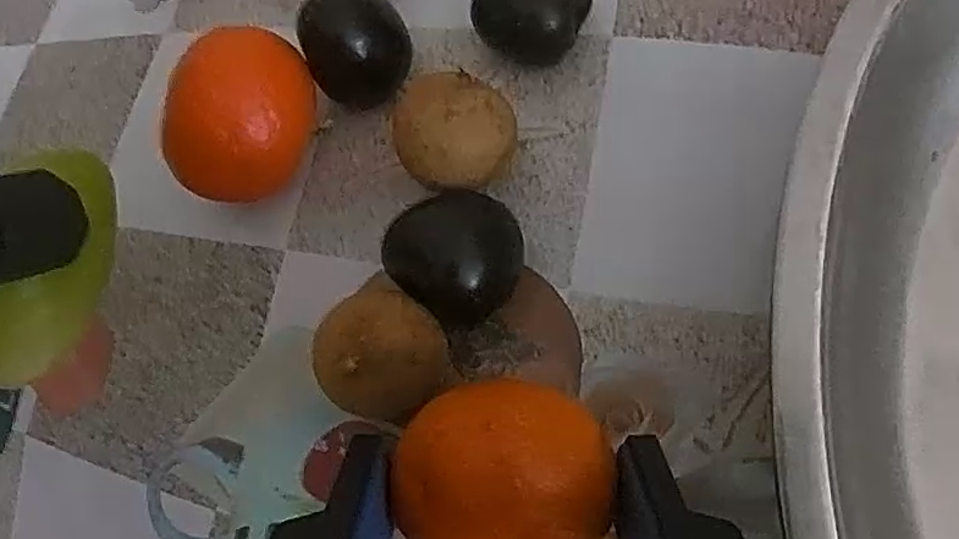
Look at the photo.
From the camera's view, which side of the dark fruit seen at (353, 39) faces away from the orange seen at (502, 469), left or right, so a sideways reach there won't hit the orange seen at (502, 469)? left
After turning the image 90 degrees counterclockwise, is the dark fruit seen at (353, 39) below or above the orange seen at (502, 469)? below
